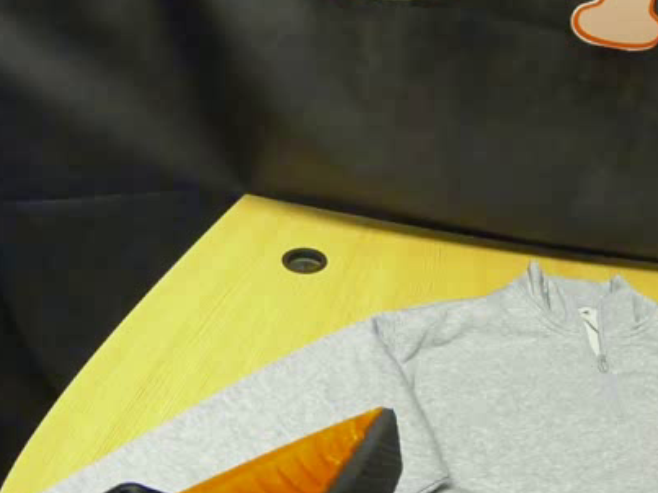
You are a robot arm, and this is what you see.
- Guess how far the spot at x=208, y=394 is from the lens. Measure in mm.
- 434 millimeters.
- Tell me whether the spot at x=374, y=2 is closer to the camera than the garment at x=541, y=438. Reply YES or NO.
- NO.
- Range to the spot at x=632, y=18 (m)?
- 0.430 meters.
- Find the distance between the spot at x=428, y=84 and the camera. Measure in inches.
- 22.0 inches.
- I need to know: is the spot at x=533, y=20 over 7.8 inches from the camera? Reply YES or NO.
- YES.
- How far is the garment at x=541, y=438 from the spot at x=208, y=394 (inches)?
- 11.0 inches.
